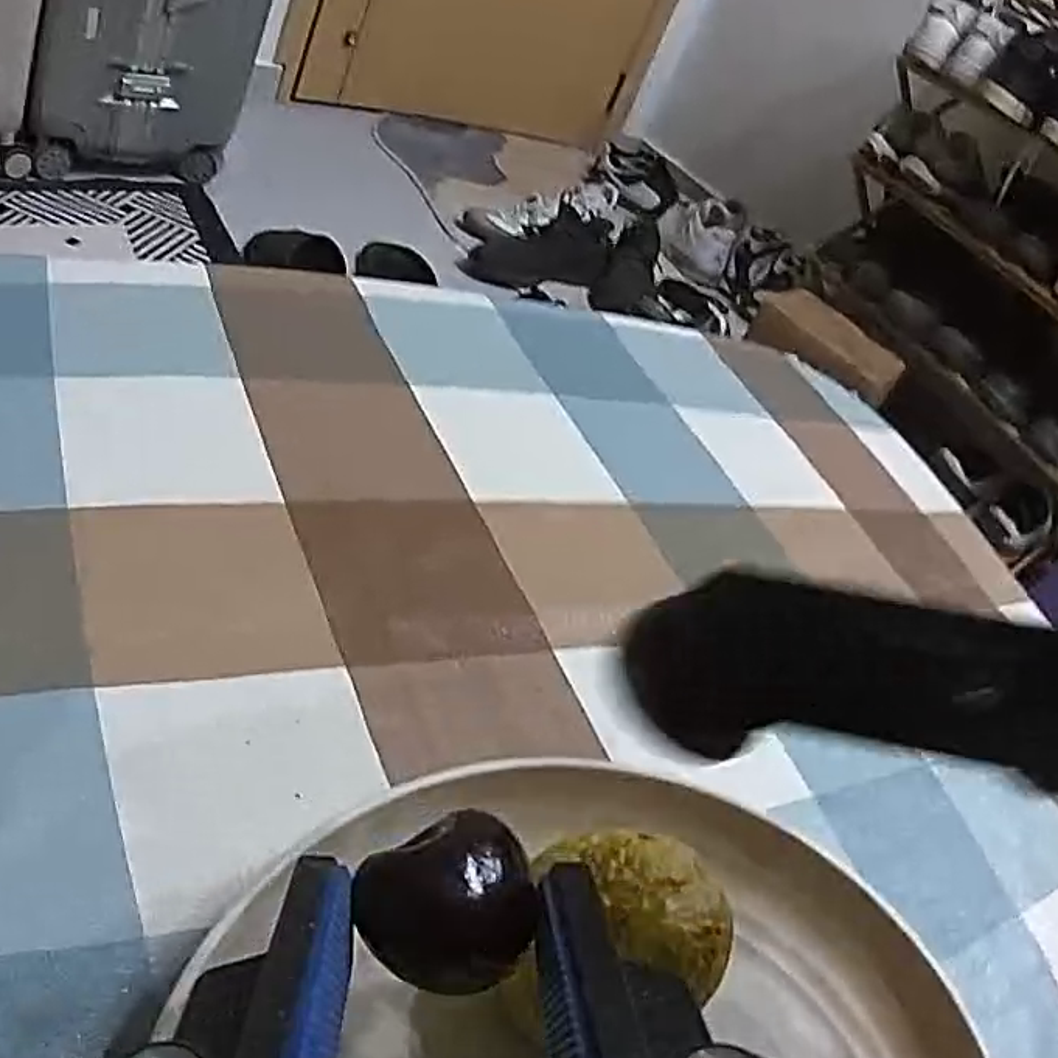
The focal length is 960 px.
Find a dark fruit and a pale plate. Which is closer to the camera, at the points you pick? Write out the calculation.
Dark fruit: pixel (446, 925), depth ≈ 12.0 cm
Pale plate: pixel (841, 954), depth ≈ 21.4 cm
Compare the depths: 12.0 < 21.4
Closer to the camera: dark fruit
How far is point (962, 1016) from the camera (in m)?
0.197
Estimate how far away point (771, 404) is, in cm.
45.2
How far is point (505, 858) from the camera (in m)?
0.127
